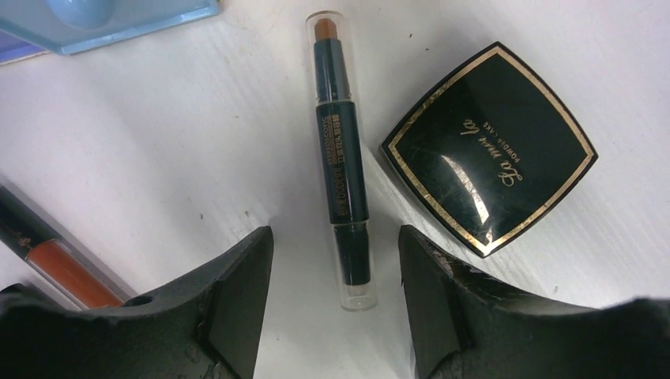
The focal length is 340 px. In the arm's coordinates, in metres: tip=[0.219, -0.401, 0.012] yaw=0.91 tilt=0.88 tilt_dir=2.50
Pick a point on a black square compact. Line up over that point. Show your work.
Black square compact: pixel (489, 151)
Going straight down, the gripper lands at: (336, 233)
Error right in the image ≈ 0.059 m
Error up in the image ≈ 0.033 m
Image right, in the arm's axes = (cos(yaw), sin(yaw)) = (cos(0.91), sin(0.91)) = (0.614, 0.790)
Image up, in the arm's axes = (-sin(yaw), cos(yaw)) = (-0.790, 0.614)
Move = error right * image right + error up * image up = 0.059 * (0.614, 0.790) + 0.033 * (-0.790, 0.614) = (0.010, 0.067) m
Goal = tip + move = (0.219, -0.401) + (0.010, 0.067) = (0.229, -0.334) m
Distance to move = sqrt(0.010^2 + 0.067^2) = 0.068 m
Lined up already (within 0.02 m)? 0.068 >= 0.02, so no
